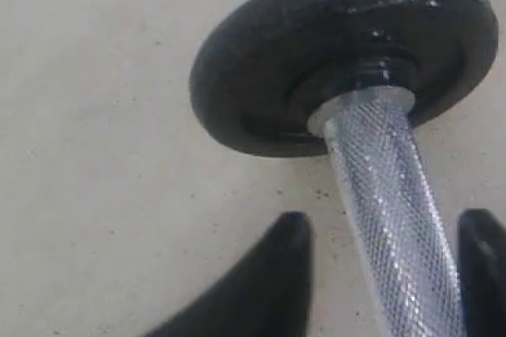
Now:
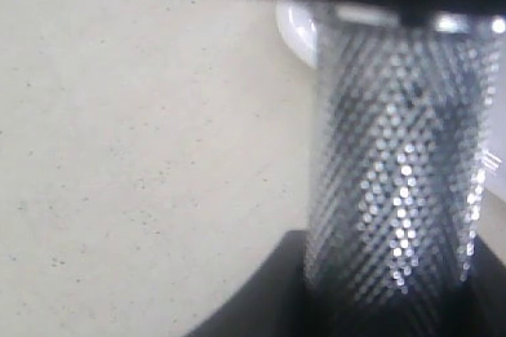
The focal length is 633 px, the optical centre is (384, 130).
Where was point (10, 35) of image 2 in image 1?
out of view
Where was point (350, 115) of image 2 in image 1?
moved
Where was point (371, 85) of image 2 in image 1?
moved
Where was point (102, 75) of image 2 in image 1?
out of view
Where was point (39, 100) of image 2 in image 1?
hidden
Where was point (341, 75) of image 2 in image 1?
moved
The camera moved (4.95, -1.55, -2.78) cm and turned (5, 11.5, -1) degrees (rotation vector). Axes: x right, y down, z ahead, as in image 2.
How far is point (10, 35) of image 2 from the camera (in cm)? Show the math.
Match in image 1: out of view, so can't triangulate
Depth: about 29.3 cm
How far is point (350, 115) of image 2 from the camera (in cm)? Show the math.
Match in image 1: it moved, so can't triangulate
Depth: about 8.5 cm
